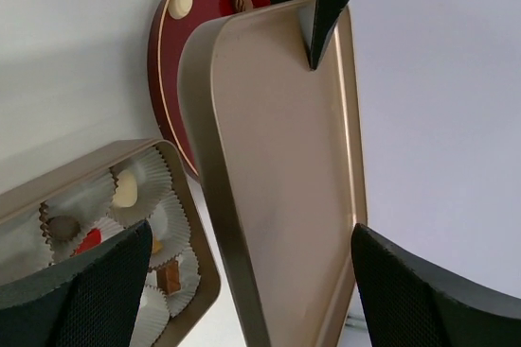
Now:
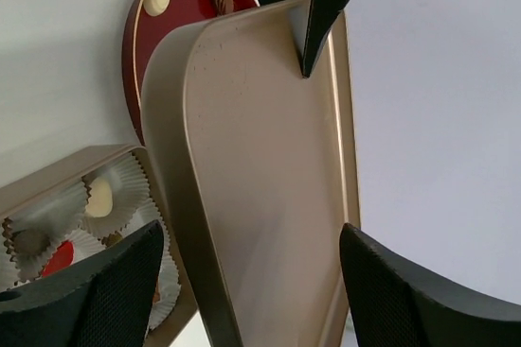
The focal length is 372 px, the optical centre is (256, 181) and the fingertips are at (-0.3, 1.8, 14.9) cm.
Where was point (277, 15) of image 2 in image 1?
[287, 13]
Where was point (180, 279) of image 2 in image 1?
[200, 270]
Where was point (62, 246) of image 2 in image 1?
[91, 232]
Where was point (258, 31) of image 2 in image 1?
[270, 28]
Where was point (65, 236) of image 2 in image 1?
[94, 223]
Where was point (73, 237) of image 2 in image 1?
[101, 225]
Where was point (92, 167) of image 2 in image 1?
[118, 160]
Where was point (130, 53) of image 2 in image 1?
[155, 53]
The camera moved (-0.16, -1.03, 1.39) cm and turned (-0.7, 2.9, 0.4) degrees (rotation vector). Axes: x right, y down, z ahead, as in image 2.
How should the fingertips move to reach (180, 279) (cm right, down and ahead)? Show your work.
In image 1: (200, 270)
Lens distortion: small
Corrected for the turn = (200, 270) rotated by (0.7, -2.9, -0.4) degrees = (181, 266)
Parallax in y = 266 - 279 = -13 px
Pixels from centre = 266 - 181 = 85 px
Depth = (focal length · move down - pixels from centre · move ahead) / parallax = (372 · (-1.03) - 85 · 1.39) / (-13) = (-383.16 - 118.15) / (-13) = -501.31 / (-13) = 38.6 cm
Right of the camera = (x - centre x) · depth / focal length = (180 - 256) · 38.6 / 372 = -7.9 cm
Down from the camera = (y - centre y) · depth / focal length = (279 - 181) · 38.6 / 372 = 10.2 cm
From the fingertips = (right, down, depth) - fingertips = (-7.9, 10.2, 38.6) - (-0.3, 1.8, 14.9) = (-7.6, 8.4, 23.7) cm
Between the fingers? no
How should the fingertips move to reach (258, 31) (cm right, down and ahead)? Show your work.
In image 1: (270, 28)
Lens distortion: too large to triangulate
Depth ≈ 13.4 cm
Right of the camera = (x - centre x) · depth / focal length = (258 - 256) · 13.4 / 372 = 0.1 cm
Down from the camera = (y - centre y) · depth / focal length = (31 - 181) · 13.4 / 372 = -5.4 cm
From the fingertips = (right, down, depth) - fingertips = (0.1, -5.4, 13.4) - (-0.3, 1.8, 14.9) = (0.4, -7.2, -1.5) cm
Between the fingers? no
